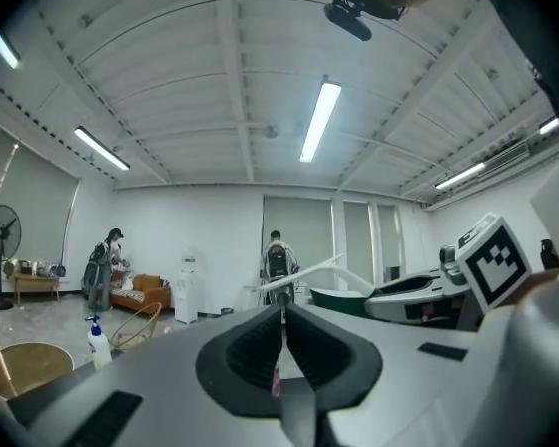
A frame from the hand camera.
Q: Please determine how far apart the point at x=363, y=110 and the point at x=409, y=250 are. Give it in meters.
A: About 3.41 m.
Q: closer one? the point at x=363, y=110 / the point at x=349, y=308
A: It's the point at x=363, y=110.
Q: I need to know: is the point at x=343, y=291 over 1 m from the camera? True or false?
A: True
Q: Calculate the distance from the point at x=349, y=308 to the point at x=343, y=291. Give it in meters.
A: Around 0.50 m, point to point.
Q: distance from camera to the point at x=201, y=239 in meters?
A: I'd say 2.73 m.
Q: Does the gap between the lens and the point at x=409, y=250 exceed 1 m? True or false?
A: True
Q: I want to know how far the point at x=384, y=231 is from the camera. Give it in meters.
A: Somewhere near 3.18 m.
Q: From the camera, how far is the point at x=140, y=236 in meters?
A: 2.59 m, roughly.
